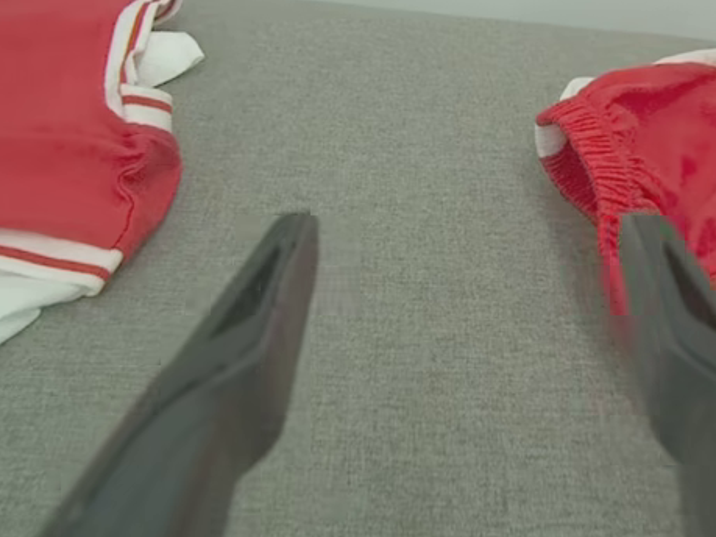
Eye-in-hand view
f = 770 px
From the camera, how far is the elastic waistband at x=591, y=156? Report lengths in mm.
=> The depth is 258 mm.
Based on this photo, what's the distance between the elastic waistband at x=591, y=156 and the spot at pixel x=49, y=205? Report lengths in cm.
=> Best guess: 18 cm.
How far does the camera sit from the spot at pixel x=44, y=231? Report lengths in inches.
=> The spot at pixel x=44, y=231 sits about 10 in away.
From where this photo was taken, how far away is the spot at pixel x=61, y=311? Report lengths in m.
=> Around 0.26 m.
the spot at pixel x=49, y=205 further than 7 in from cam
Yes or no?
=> yes
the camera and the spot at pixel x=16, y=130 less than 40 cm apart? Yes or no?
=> yes
